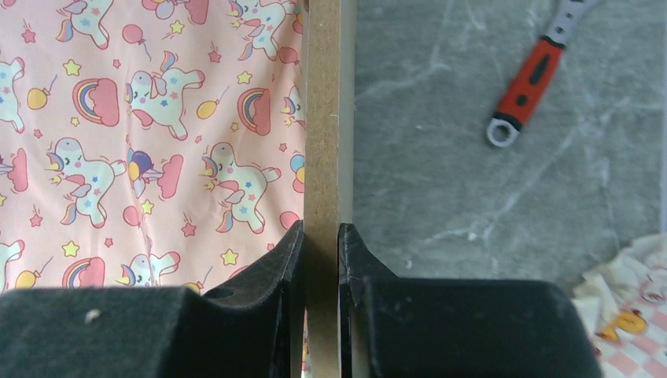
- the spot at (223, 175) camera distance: 10 in
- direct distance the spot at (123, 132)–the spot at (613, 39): 20 in
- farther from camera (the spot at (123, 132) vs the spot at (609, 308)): the spot at (609, 308)
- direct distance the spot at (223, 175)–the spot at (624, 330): 15 in
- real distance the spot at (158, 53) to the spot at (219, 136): 3 in
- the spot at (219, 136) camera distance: 10 in
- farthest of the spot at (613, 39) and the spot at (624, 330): the spot at (613, 39)
